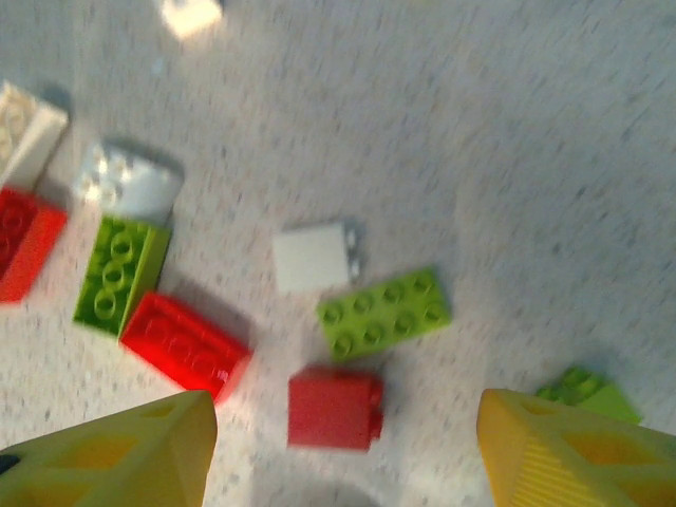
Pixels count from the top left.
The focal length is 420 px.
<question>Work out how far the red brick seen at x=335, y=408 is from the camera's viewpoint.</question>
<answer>approximately 0.189 metres</answer>
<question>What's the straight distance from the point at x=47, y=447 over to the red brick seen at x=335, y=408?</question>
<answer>approximately 0.137 metres</answer>
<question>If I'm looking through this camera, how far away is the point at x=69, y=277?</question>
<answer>approximately 0.253 metres</answer>
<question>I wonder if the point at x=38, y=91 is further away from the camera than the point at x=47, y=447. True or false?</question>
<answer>true</answer>
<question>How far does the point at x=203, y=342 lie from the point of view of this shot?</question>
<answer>approximately 0.214 metres</answer>
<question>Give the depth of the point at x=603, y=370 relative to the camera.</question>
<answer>approximately 0.200 metres</answer>
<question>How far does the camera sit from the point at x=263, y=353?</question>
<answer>approximately 0.229 metres</answer>
